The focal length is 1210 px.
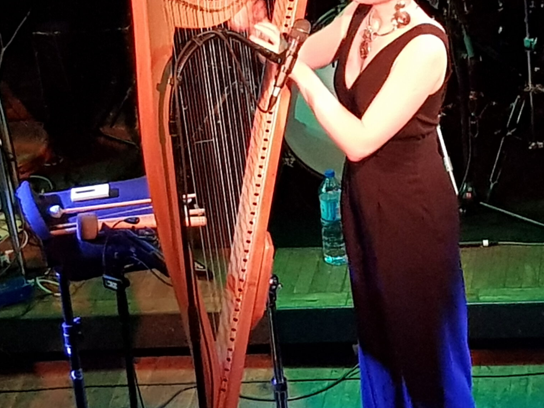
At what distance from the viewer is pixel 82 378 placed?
3747mm

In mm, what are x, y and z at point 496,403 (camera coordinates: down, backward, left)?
(715, -4319, -805)

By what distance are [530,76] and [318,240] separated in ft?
4.21

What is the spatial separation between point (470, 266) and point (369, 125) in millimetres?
2059

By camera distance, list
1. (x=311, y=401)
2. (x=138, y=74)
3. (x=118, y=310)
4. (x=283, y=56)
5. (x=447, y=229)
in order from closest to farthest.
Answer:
(x=138, y=74), (x=283, y=56), (x=447, y=229), (x=118, y=310), (x=311, y=401)

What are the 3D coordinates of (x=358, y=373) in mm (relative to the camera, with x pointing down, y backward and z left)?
(655, -4674, -334)

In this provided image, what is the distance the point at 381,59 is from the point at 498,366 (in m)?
1.92

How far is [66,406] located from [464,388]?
1.89m

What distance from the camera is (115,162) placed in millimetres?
6126

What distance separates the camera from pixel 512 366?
15.0ft

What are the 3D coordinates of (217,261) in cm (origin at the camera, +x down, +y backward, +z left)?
(16, -347, 16)

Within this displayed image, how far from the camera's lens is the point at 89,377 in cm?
485

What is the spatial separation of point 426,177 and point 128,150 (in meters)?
3.31

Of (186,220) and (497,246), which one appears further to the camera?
(497,246)

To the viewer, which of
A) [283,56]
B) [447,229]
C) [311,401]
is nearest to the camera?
[283,56]

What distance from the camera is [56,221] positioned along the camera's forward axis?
337 cm

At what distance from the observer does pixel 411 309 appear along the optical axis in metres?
3.21

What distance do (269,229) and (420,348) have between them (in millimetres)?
2147

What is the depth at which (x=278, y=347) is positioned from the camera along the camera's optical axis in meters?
3.35

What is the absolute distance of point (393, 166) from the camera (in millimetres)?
3103

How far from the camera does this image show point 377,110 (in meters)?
2.96

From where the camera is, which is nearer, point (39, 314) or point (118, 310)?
point (118, 310)
